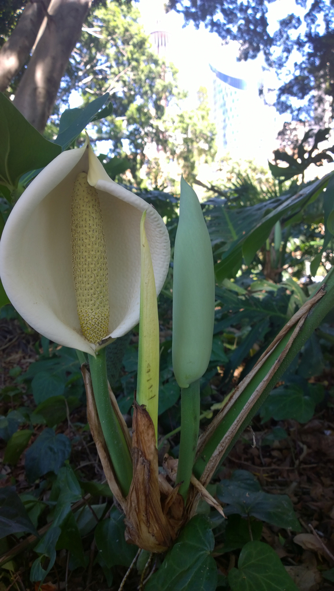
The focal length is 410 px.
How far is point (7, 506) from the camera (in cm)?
46.4
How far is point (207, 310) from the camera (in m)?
0.380
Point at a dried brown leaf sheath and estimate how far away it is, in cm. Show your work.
Pixel: (148, 493)
Edge pixels: (138, 404), (156, 550)
Size in the image = sqrt((156 - 138)^2 + (550 - 404)^2) = 147 px
Real size: about 13.9 cm
Depth = focal length * real size / size in the image = 410 * 13.9 / 147 = 38.8 cm
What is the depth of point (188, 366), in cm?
38.2
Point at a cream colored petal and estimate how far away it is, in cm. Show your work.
Pixel: (129, 251)
Edge pixels: (128, 191), (130, 328)
Size in the image = sqrt((130 - 128)^2 + (328 - 191)^2) = 137 px
Real size: about 14.0 cm
Depth = focal length * real size / size in the image = 410 * 14.0 / 137 = 41.9 cm
